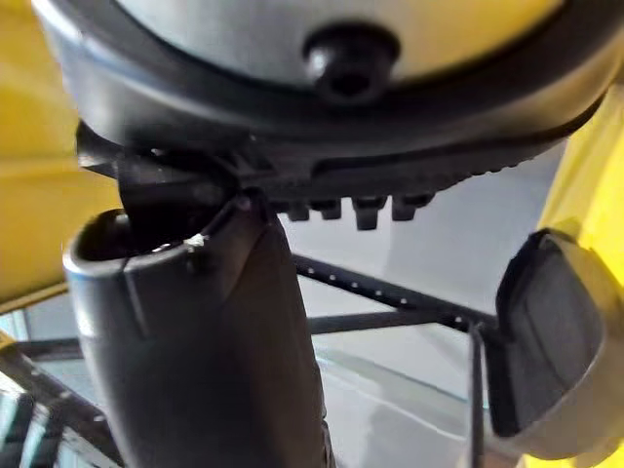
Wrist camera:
what is distance of the point at x=113, y=322 to the camera
In millimetres, please. Roughly is fine. Leave out the unit.
Answer:
54
Estimate depth: the point at x=410, y=164. In millimetres, please. Roughly is fine. Leave out the unit.
Answer:
70
How far is the point at x=244, y=39 from me, looking through this camera (millimetres)? Roughly is fine. Leave out the unit.
Answer:
51
I want to know how far the point at x=174, y=435 is from the camera. In millimetres, please. Roughly is fine. Leave out the unit.
Answer:
60
From this vantage point, how far off is the point at x=149, y=162 (millimetres)? Roughly is fine. Leave out the unit.
Answer:
64
